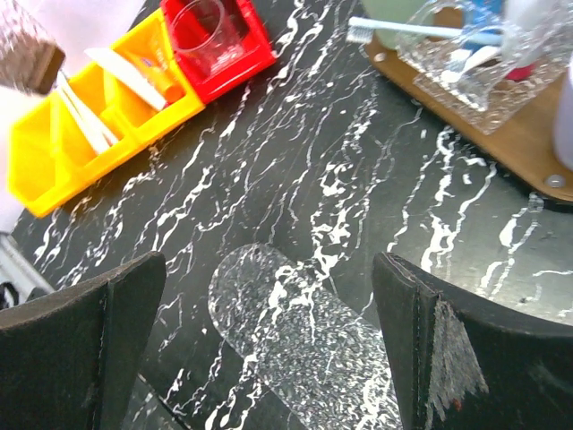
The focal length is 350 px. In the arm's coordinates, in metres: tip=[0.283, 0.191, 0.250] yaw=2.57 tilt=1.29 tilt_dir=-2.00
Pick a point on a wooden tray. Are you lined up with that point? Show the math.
Wooden tray: at (522, 145)
Spot straight below the gripper: (379, 312)
Offset right in the picture ≈ 0.146 m
Offset up in the picture ≈ 0.132 m
Picture right, in the arm's axes = (cos(yaw), sin(yaw)) = (cos(2.57), sin(2.57)) = (-0.841, 0.541)
Picture up, in the arm's axes = (-sin(yaw), cos(yaw)) = (-0.541, -0.841)
Move = offset right * picture right + offset up * picture up = 0.146 * (-0.841, 0.541) + 0.132 * (-0.541, -0.841) = (-0.194, -0.032) m
Goal = tip + move = (0.283, 0.191) + (-0.194, -0.032) = (0.089, 0.159) m
Length of the move = sqrt((-0.194)^2 + (-0.032)^2) = 0.197 m
Lined up (within 0.02 m)? 0.197 >= 0.02, so no
